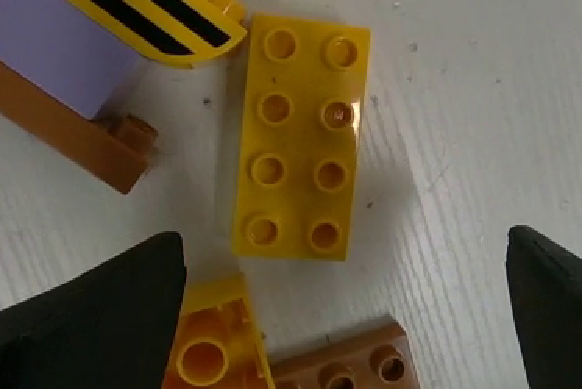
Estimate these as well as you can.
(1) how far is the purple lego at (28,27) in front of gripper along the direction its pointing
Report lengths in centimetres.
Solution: 2.8 centimetres.
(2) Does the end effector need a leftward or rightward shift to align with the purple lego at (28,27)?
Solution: Left.
